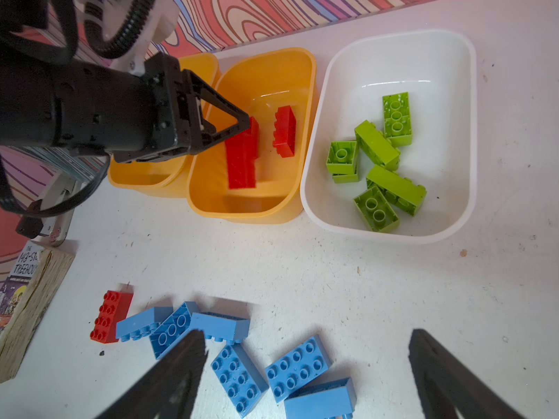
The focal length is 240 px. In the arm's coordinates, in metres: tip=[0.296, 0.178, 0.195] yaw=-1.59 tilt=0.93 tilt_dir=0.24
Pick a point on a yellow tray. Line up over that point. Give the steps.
Yellow tray: pixel (267, 82)
Going straight down, the gripper lands at: (356, 327)
Gap right in the image ≈ -0.109 m
Gap up in the image ≈ 0.345 m
Image right, in the arm's axes = (cos(yaw), sin(yaw)) = (cos(-1.59), sin(-1.59)) = (-0.019, -1.000)
Image up, in the arm's axes = (-sin(yaw), cos(yaw)) = (1.000, -0.019)
Move = gap right × image right + gap up × image up = -0.109 × (-0.019, -1.000) + 0.345 × (1.000, -0.019) = (0.347, 0.102) m
Target = tip + move = (0.296, 0.178) + (0.347, 0.102) = (0.643, 0.280) m
Length of the move = √(0.347² + 0.102²) = 0.362 m
Lined up to begin with (within 0.02 m)? 0.362 ≥ 0.02, so no
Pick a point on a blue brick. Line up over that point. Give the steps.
Blue brick: pixel (241, 380)
Going straight down, the gripper lands at: (356, 327)
Gap right in the image ≈ -0.125 m
Gap up in the image ≈ -0.048 m
Image right, in the arm's axes = (cos(yaw), sin(yaw)) = (cos(-1.59), sin(-1.59)) = (-0.019, -1.000)
Image up, in the arm's axes = (-sin(yaw), cos(yaw)) = (1.000, -0.019)
Move = gap right × image right + gap up × image up = -0.125 × (-0.019, -1.000) + (-0.048) × (1.000, -0.019) = (-0.046, 0.126) m
Target = tip + move = (0.296, 0.178) + (-0.046, 0.126) = (0.250, 0.304) m
Length of the move = √((-0.046)² + 0.126²) = 0.134 m
Lined up to begin with (within 0.02 m)? 0.134 ≥ 0.02, so no
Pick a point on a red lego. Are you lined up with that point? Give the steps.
Red lego: pixel (113, 310)
Going straight down, the gripper lands at: (356, 327)
Gap right in the image ≈ -0.343 m
Gap up in the image ≈ 0.020 m
Image right, in the arm's axes = (cos(yaw), sin(yaw)) = (cos(-1.59), sin(-1.59)) = (-0.019, -1.000)
Image up, in the arm's axes = (-sin(yaw), cos(yaw)) = (1.000, -0.019)
Move = gap right × image right + gap up × image up = -0.343 × (-0.019, -1.000) + 0.020 × (1.000, -0.019) = (0.027, 0.343) m
Target = tip + move = (0.296, 0.178) + (0.027, 0.343) = (0.323, 0.521) m
Length of the move = √(0.027² + 0.343²) = 0.344 m
Lined up (within 0.02 m)? 0.344 ≥ 0.02, so no
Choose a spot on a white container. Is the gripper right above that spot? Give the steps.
White container: pixel (423, 63)
Going straight down, the gripper lands at: (356, 327)
Gap right in the image ≈ 0.118 m
Gap up in the image ≈ 0.292 m
Image right, in the arm's axes = (cos(yaw), sin(yaw)) = (cos(-1.59), sin(-1.59)) = (-0.019, -1.000)
Image up, in the arm's axes = (-sin(yaw), cos(yaw)) = (1.000, -0.019)
Move = gap right × image right + gap up × image up = 0.118 × (-0.019, -1.000) + 0.292 × (1.000, -0.019) = (0.290, -0.124) m
Target = tip + move = (0.296, 0.178) + (0.290, -0.124) = (0.586, 0.054) m
Length of the move = √(0.290² + (-0.124)²) = 0.315 m
Lined up (within 0.02 m)? 0.315 ≥ 0.02, so no
